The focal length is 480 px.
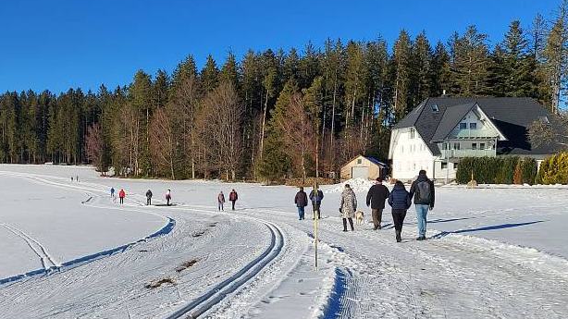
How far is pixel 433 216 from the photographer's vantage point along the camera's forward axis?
20759 millimetres

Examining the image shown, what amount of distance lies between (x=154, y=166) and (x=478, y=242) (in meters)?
64.5

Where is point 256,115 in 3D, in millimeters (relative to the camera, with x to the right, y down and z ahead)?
(-4264, -6879, 73717)

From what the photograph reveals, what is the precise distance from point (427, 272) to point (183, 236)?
10.7m

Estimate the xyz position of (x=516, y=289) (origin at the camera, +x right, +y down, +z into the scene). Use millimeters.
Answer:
(3587, 2015, 7473)

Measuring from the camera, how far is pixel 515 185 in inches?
1485

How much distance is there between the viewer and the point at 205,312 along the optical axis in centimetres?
594

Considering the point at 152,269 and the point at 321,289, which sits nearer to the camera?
the point at 321,289

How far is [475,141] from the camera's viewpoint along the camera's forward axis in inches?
1992

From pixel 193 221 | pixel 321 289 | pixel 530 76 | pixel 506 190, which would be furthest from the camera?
pixel 530 76

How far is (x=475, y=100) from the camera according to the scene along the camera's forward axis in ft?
181

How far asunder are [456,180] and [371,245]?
3382cm

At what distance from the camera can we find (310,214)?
2482 cm

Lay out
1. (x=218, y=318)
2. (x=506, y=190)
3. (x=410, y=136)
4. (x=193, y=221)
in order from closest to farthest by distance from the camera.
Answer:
(x=218, y=318) < (x=193, y=221) < (x=506, y=190) < (x=410, y=136)

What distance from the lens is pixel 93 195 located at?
4761 centimetres

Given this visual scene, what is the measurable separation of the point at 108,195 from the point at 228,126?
2134 centimetres

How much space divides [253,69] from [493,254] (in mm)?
69979

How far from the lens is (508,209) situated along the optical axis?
2328cm

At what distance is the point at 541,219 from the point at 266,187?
3527 cm

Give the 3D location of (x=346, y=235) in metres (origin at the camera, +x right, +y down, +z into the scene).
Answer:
(1.96, 2.39, 15.02)

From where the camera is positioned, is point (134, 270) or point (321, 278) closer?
point (321, 278)

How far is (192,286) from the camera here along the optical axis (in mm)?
7892
